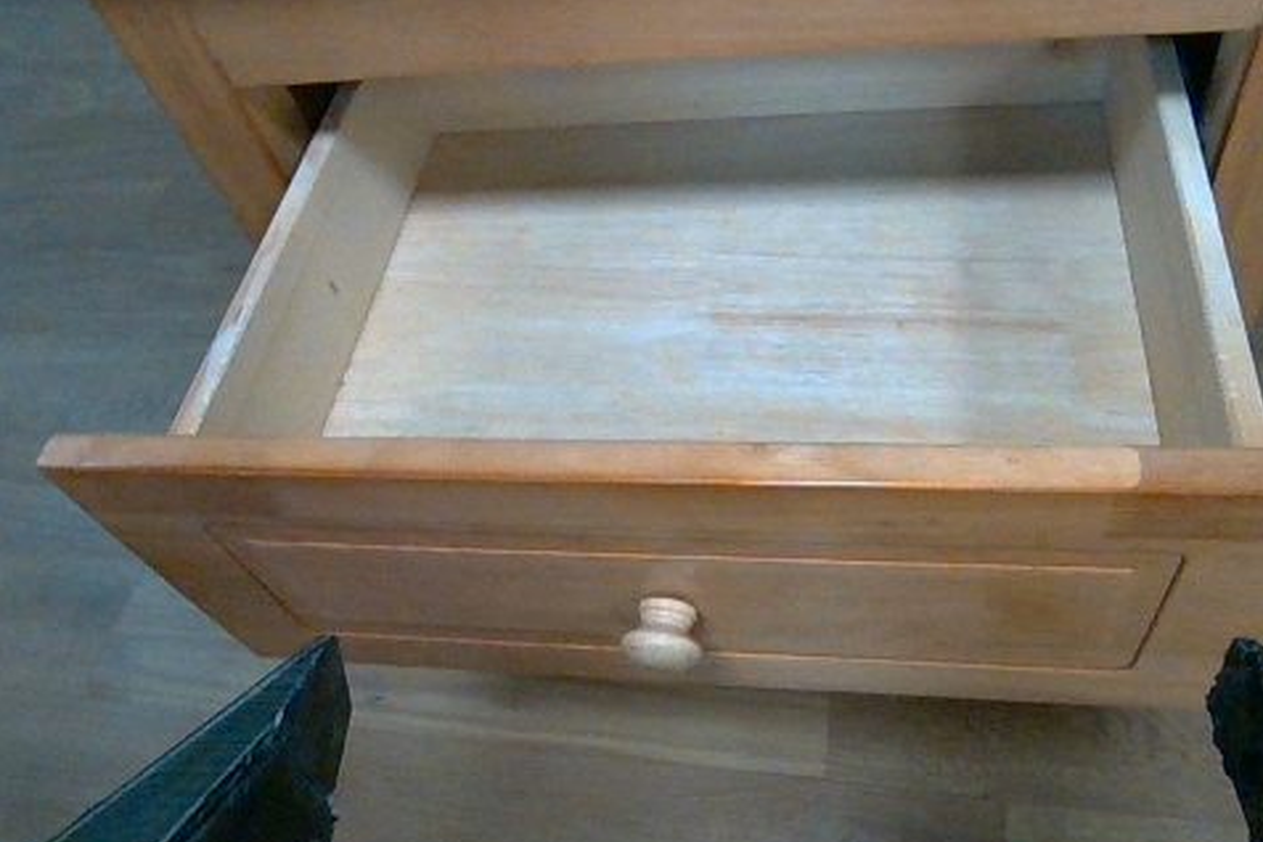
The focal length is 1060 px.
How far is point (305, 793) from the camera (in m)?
0.089
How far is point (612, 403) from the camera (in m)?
0.440
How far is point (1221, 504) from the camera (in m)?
0.262
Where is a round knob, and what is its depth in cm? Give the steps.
Pixel: (665, 631)
Endpoints: (663, 599), (663, 671)
Apparent size = 671 - 599 = 72 px
True size ≈ 2.2 cm
Distance from the camera = focal length * true size / apparent size = 1060 * 2.2 / 72 = 32.4 cm
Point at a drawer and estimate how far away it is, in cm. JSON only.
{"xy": [724, 475], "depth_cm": 28.3}
